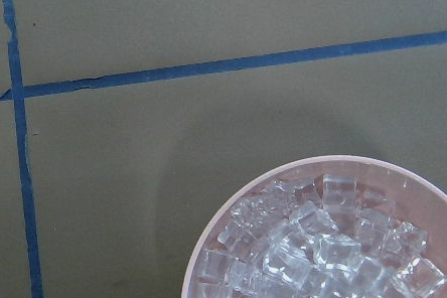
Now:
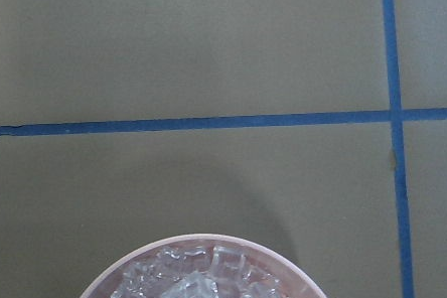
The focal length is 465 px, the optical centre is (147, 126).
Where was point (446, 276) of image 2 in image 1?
out of view
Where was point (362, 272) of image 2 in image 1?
out of view
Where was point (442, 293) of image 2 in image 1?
out of view
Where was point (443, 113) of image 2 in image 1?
out of view
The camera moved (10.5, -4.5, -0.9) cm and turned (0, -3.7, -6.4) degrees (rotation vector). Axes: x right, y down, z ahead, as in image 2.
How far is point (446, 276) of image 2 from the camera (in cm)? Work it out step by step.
Same point in image 1: out of view, so can't triangulate
Depth by eye ~ 39.4 cm
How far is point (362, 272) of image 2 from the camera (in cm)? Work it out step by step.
Same point in image 1: out of view, so can't triangulate
Depth by eye ~ 39.6 cm
